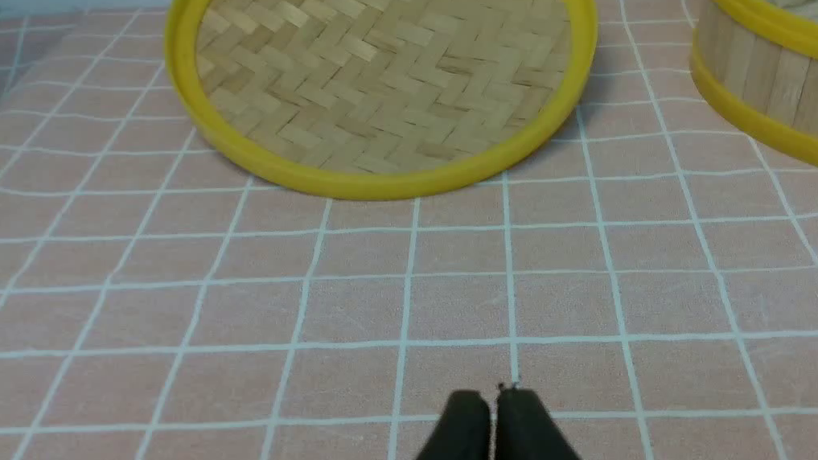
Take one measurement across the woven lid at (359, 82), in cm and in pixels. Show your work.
True size: about 24.1 cm
Endpoints: (172, 82), (585, 82)
Apparent size = 585 - 172 = 413 px
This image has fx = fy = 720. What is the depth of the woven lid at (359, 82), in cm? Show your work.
Depth = focal length * true size / apparent size = 720 * 24.1 / 413 = 42.0 cm
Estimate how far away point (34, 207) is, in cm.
39.5
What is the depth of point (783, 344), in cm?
30.7
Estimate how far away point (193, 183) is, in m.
0.409
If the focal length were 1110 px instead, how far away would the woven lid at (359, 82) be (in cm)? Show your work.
Depth = focal length * true size / apparent size = 1110 * 24.1 / 413 = 64.8 cm
